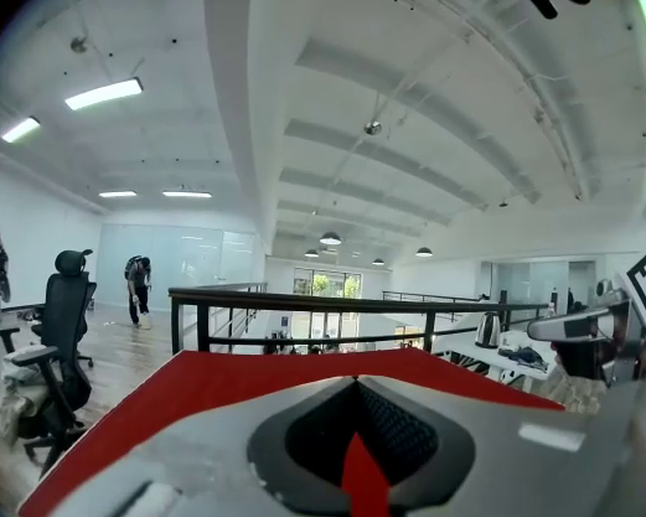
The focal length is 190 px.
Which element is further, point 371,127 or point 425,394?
point 371,127

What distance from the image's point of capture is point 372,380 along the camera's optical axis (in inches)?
3.54

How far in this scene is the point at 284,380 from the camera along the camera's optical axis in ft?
1.84

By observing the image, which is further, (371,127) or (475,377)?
(371,127)

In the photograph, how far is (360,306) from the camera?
100.7cm

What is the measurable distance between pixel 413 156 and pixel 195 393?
4466 millimetres

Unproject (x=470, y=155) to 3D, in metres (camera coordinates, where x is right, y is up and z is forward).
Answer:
(2.739, 2.113, 2.787)

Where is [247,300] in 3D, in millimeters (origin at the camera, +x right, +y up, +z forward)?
(-367, -195, 870)

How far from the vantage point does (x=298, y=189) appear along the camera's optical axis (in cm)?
503.6

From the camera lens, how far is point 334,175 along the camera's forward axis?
456.7cm

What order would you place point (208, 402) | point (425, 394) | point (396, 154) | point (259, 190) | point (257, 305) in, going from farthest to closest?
point (396, 154)
point (259, 190)
point (257, 305)
point (208, 402)
point (425, 394)

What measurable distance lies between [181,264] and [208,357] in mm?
5313

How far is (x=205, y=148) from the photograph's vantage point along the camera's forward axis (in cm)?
367.0

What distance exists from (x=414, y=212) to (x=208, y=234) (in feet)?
19.87

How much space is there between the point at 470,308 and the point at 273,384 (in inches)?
62.60

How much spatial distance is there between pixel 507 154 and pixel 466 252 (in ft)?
10.55

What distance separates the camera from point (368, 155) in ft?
11.35

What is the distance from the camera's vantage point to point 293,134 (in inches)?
124.25

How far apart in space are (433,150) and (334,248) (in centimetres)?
468.2

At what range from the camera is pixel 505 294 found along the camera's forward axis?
349.6 centimetres

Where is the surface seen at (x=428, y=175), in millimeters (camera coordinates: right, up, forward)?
(2301, 1952, 3710)

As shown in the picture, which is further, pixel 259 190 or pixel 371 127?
pixel 259 190

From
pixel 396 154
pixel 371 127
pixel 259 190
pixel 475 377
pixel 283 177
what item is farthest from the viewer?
pixel 283 177
